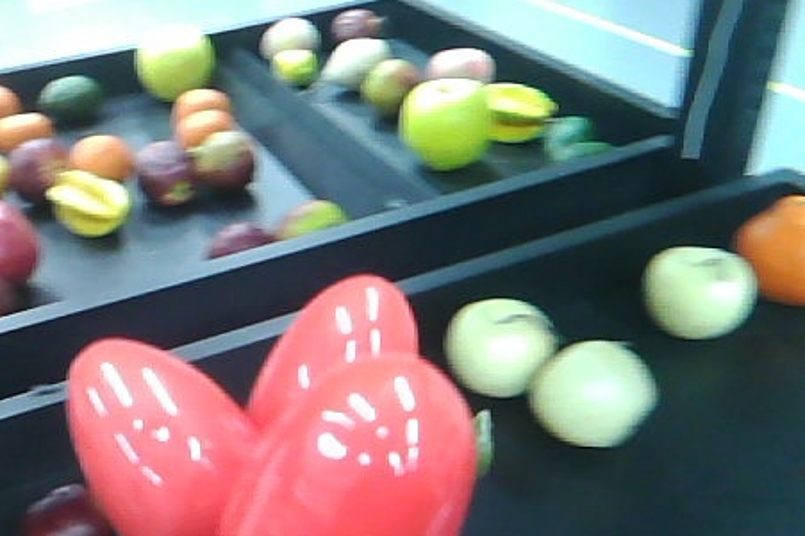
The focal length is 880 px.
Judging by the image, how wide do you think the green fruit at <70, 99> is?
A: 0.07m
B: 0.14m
A: 0.07m

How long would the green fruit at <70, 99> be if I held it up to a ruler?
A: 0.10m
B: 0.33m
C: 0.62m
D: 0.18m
A: 0.10m

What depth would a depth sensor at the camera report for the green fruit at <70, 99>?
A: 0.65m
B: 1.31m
B: 1.31m

